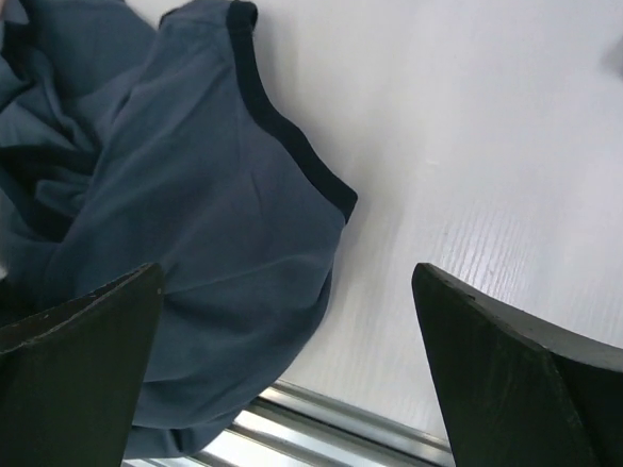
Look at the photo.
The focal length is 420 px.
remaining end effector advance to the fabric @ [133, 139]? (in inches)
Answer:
Roughly 4.7 in.
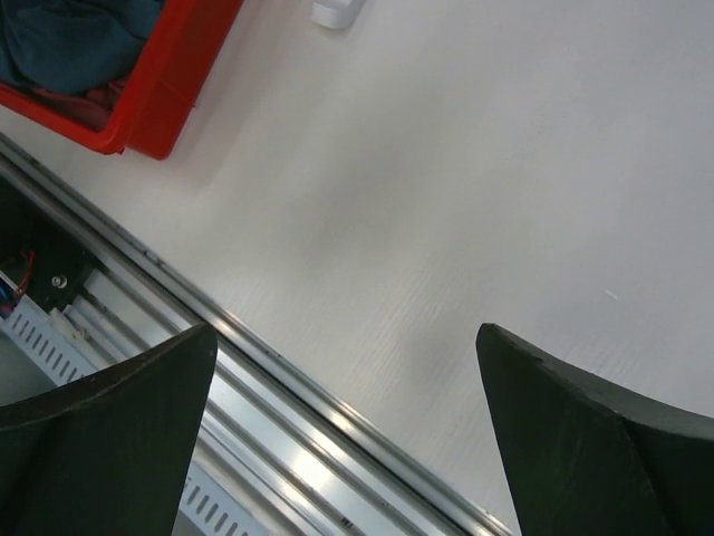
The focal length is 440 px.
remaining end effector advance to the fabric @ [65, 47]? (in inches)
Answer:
Roughly 10.7 in.
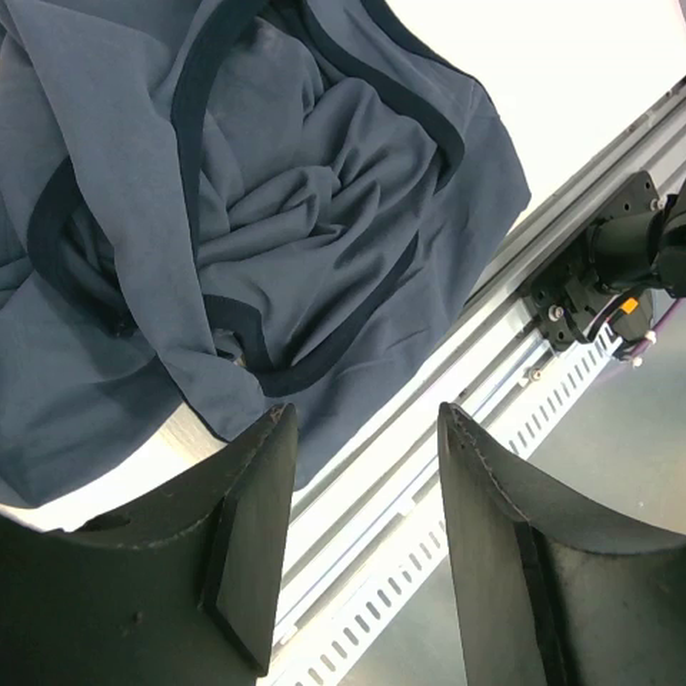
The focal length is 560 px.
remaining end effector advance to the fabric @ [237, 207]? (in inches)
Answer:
Roughly 5.8 in.
